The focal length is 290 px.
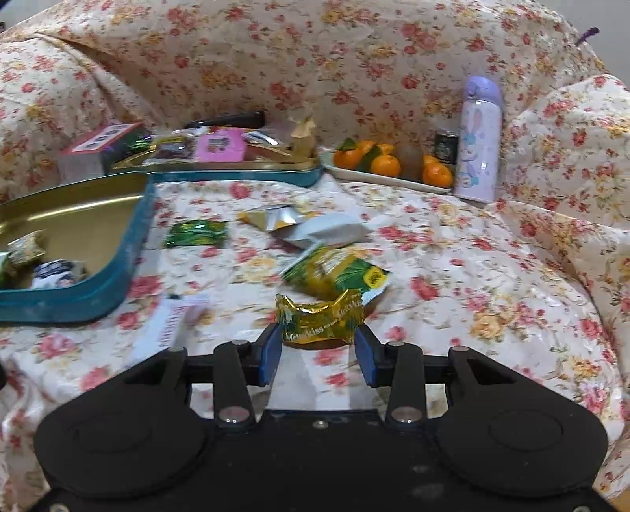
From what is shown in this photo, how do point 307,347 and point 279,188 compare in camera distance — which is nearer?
point 307,347

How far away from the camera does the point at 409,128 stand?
0.453 m

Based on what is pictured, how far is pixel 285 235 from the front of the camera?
0.238 metres

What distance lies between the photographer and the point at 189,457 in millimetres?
39

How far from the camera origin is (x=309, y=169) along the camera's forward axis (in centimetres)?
34.9

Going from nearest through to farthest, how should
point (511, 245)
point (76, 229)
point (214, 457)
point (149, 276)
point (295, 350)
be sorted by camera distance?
1. point (214, 457)
2. point (295, 350)
3. point (149, 276)
4. point (76, 229)
5. point (511, 245)

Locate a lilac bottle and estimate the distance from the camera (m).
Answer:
[478,142], 0.348 m

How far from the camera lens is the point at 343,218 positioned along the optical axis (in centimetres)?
25.2

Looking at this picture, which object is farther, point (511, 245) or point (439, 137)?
point (439, 137)

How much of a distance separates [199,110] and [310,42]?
237 millimetres

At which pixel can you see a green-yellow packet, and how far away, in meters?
[339, 272], 0.186 meters

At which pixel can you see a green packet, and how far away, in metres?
(197, 232), 0.235 metres

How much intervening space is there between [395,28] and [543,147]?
28.0cm

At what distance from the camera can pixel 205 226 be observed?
242 millimetres

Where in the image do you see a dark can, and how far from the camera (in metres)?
(447,146), 0.412 metres

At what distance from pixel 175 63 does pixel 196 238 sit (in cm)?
36.5

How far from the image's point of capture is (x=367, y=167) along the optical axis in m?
0.390

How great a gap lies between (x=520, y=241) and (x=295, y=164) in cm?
29.3

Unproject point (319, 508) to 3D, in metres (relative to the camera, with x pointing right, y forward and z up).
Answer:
(0.000, 0.033, -0.039)

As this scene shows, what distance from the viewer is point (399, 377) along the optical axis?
7.3 cm

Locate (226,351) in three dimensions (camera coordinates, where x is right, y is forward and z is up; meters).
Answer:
(-0.031, 0.088, -0.030)

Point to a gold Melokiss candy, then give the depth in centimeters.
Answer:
(321, 319), 14.7 centimeters
